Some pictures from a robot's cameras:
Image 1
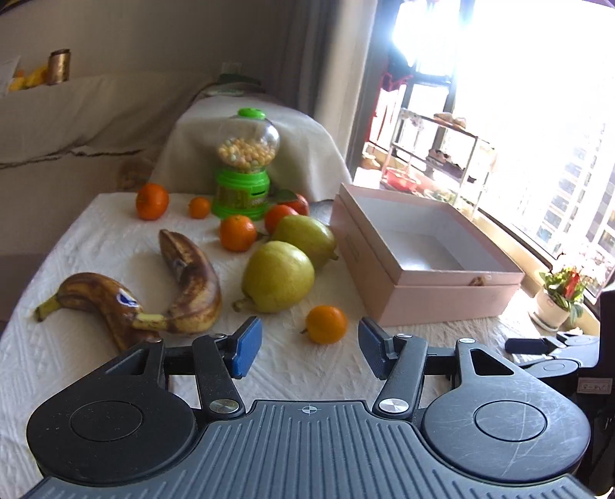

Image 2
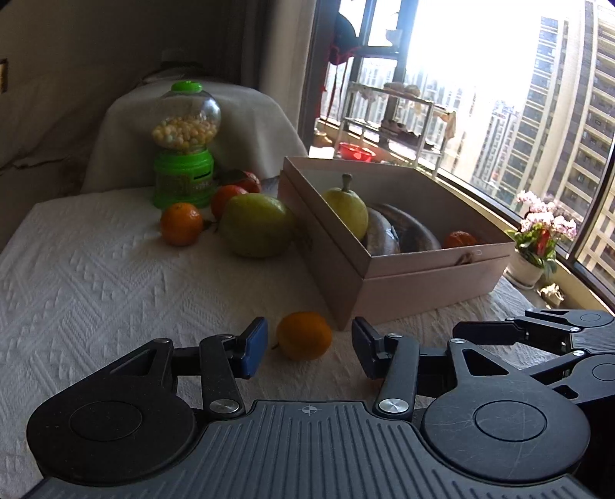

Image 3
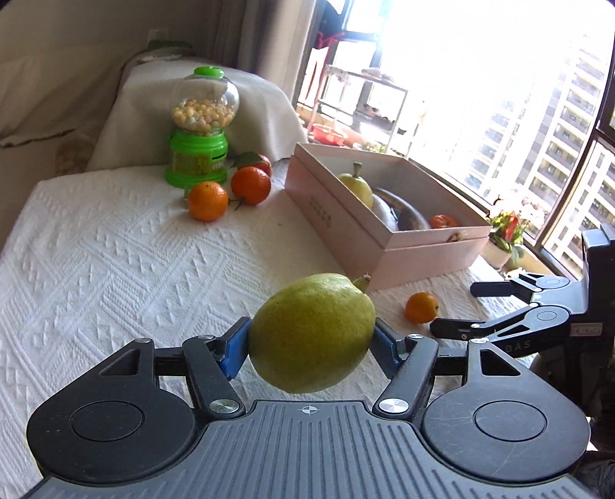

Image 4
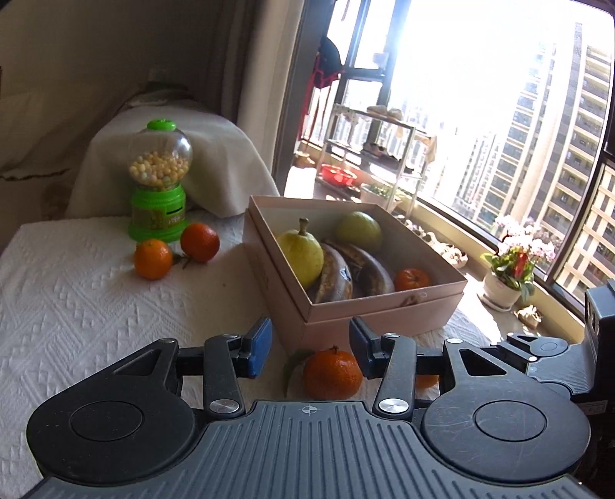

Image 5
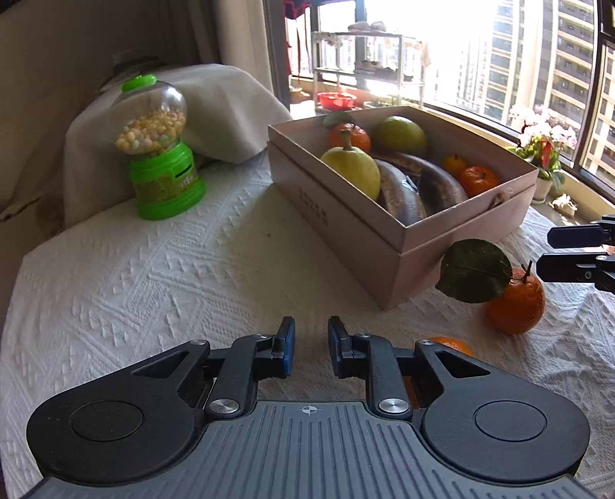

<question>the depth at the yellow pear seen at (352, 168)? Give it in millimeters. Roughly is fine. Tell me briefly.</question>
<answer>213mm or so.</answer>
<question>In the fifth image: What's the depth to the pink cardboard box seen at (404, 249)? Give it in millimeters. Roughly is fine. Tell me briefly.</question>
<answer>The pink cardboard box seen at (404, 249) sits about 148mm away.</answer>
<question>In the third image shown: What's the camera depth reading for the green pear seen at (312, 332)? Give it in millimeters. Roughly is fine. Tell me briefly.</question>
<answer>About 111mm.</answer>
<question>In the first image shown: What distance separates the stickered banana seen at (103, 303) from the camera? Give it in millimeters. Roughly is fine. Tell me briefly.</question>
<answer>Its depth is about 176mm.</answer>
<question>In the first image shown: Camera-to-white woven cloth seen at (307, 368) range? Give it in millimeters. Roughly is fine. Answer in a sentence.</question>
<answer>The camera is 212mm from the white woven cloth seen at (307, 368).</answer>
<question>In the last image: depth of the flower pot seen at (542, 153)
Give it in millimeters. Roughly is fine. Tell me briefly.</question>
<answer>Around 1068mm.</answer>
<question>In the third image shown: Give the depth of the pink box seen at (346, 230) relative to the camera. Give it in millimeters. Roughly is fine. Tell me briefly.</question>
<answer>Estimated at 268mm.</answer>
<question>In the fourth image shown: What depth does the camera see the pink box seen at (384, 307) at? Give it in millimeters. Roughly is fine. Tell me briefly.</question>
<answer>Roughly 233mm.</answer>
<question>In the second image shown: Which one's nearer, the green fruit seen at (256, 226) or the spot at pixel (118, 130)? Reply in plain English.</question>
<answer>The green fruit seen at (256, 226), by the look of it.</answer>
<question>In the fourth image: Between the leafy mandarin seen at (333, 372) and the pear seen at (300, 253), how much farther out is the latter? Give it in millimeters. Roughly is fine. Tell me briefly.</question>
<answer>Looks like 90mm.</answer>
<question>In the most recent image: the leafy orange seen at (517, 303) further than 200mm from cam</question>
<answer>no</answer>
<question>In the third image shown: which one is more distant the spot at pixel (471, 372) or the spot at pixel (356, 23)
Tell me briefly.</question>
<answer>The spot at pixel (356, 23), it's more distant.</answer>
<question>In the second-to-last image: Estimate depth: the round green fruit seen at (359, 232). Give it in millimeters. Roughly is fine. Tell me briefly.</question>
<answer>Around 377mm.</answer>
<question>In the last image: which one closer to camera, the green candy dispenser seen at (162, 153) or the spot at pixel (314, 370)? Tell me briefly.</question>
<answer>It's the spot at pixel (314, 370).</answer>
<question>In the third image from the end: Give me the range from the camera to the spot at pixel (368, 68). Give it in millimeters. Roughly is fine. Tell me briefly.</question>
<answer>1859mm, roughly.</answer>
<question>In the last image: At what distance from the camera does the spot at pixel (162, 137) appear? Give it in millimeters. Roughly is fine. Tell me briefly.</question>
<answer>Somewhere near 235mm.</answer>
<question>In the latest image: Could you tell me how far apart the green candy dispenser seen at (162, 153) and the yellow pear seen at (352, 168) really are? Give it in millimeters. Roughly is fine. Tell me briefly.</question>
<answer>It comes to 187mm.</answer>
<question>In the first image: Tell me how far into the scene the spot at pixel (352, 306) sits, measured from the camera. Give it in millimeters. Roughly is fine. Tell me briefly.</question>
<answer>284mm from the camera.</answer>
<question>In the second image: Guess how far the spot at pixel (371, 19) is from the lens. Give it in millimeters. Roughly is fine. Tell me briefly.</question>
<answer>The camera is 2275mm from the spot at pixel (371, 19).</answer>
